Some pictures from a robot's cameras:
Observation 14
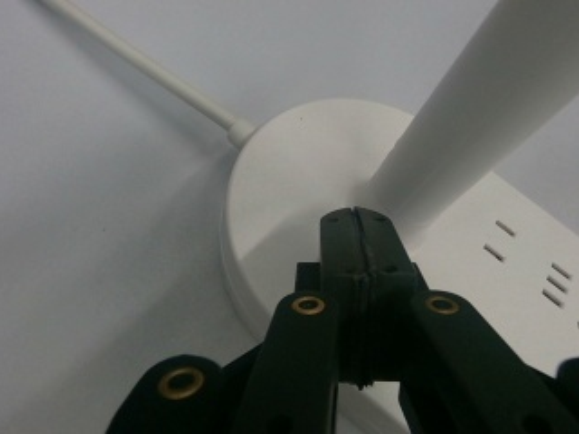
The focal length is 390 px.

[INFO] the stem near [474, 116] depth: 7.5 cm.
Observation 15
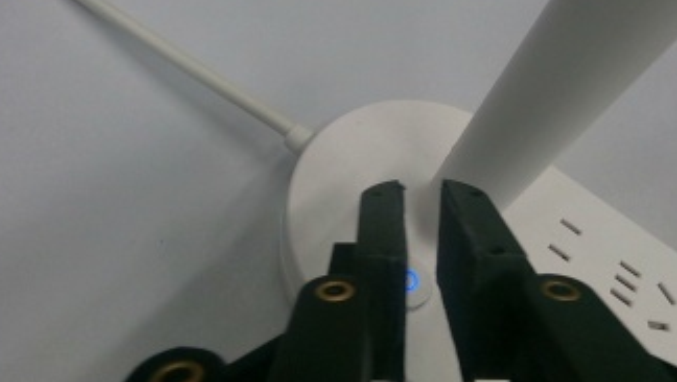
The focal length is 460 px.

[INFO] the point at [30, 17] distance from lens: 19.4 cm.
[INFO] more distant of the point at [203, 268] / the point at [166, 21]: The point at [166, 21].
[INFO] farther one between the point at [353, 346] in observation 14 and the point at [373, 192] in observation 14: The point at [373, 192] in observation 14.
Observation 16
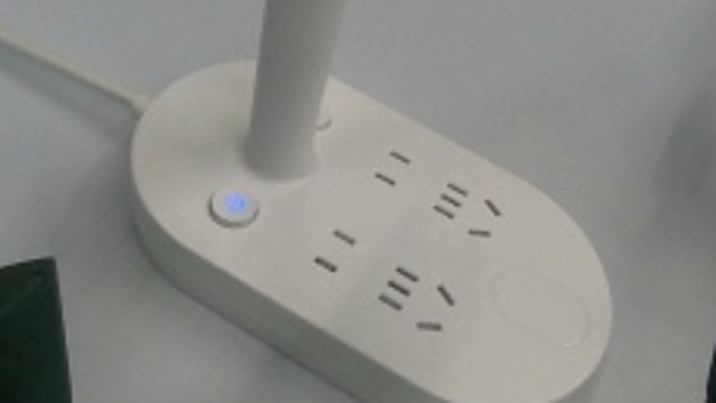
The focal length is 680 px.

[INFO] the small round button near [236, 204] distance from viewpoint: 22.4 cm.
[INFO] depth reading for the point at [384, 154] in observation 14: 13.8 cm.
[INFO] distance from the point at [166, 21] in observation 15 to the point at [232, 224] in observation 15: 10.5 cm.
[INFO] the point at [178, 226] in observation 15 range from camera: 15.9 cm.
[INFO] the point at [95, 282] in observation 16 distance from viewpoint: 23.2 cm.
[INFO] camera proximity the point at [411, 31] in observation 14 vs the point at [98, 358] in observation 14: The point at [98, 358] in observation 14.
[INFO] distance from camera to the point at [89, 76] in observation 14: 16.3 cm.
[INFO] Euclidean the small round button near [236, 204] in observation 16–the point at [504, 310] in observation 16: 9.5 cm.
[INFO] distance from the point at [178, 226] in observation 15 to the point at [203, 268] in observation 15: 1.8 cm.
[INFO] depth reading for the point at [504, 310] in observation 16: 22.4 cm.
